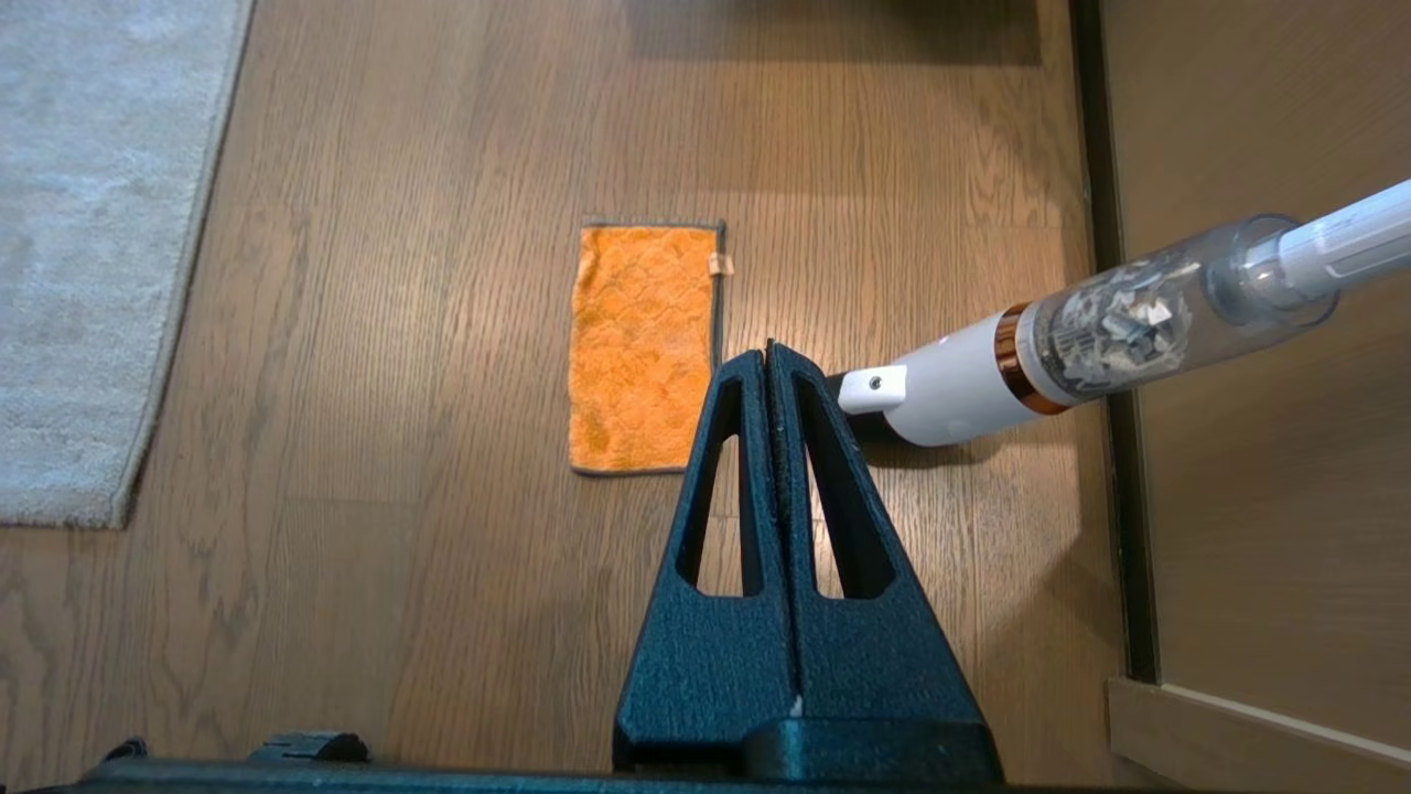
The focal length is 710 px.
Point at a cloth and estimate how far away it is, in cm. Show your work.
Pixel: (643, 346)
Endpoints: (641, 473), (655, 225)
Span in pixels = sqrt((655 - 641)^2 + (473 - 225)^2) = 248 px
True span ≈ 24.6 cm
Depth = focal length * true span / span in pixels = 710 * 24.6 / 248 = 70.4 cm
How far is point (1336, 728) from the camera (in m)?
0.39
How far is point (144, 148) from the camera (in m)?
0.74
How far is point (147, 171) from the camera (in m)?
0.73
